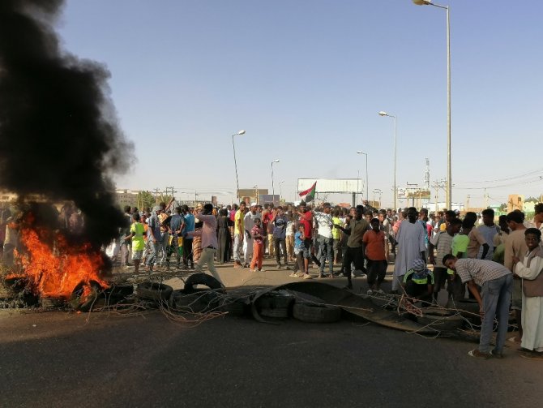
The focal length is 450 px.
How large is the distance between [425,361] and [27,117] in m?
7.27

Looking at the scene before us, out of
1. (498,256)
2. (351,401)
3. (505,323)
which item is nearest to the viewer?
(351,401)

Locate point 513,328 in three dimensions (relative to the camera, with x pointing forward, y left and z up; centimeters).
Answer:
(641, -342, -175)

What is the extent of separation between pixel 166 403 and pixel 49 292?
4308 mm

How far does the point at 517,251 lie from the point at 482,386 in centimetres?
215

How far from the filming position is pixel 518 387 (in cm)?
421

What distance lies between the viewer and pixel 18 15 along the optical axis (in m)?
7.87

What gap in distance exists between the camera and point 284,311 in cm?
672

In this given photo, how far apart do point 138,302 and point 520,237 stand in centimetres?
556

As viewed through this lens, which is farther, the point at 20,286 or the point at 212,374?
the point at 20,286

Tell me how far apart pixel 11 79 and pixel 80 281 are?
3696mm

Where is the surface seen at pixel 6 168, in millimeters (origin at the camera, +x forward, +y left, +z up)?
(7762, 4529, 610)

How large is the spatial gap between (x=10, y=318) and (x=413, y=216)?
22.2 ft

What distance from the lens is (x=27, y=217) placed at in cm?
769

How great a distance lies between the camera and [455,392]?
13.3 ft

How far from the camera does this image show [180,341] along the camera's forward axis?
549 cm

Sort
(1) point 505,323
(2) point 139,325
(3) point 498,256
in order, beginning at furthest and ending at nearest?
(3) point 498,256 → (2) point 139,325 → (1) point 505,323

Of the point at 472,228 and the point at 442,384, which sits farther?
the point at 472,228

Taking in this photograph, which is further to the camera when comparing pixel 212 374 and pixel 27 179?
pixel 27 179

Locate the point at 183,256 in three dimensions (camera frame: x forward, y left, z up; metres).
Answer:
(12.91, 2.50, -1.50)

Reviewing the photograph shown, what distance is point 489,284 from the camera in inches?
200

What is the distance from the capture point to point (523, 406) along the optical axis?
3760 millimetres

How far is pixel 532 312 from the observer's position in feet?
17.4
